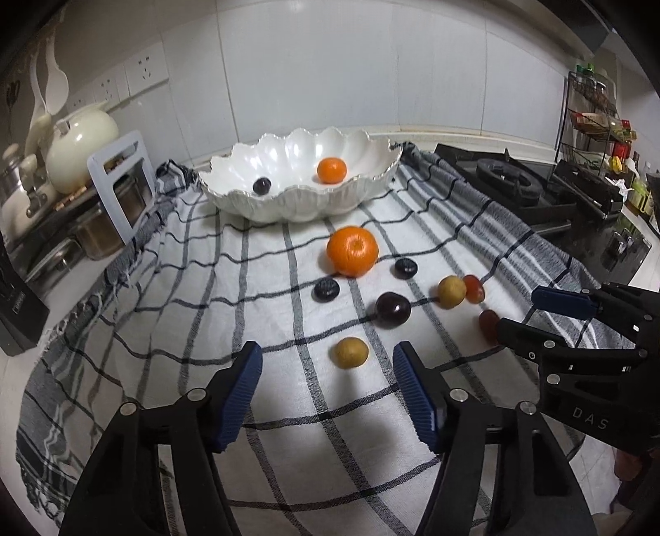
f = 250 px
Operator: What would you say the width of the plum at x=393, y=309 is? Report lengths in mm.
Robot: approximately 28 millimetres
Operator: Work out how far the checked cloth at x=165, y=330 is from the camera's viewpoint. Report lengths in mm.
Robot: approximately 201 millimetres
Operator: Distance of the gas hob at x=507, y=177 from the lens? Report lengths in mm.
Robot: approximately 294 millimetres
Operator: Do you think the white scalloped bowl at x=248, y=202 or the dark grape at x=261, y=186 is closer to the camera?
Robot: the white scalloped bowl
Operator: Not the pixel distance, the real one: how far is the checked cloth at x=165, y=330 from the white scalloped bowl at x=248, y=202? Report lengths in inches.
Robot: approximately 5.9 inches
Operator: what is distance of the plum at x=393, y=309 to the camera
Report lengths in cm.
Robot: approximately 18.3 centimetres
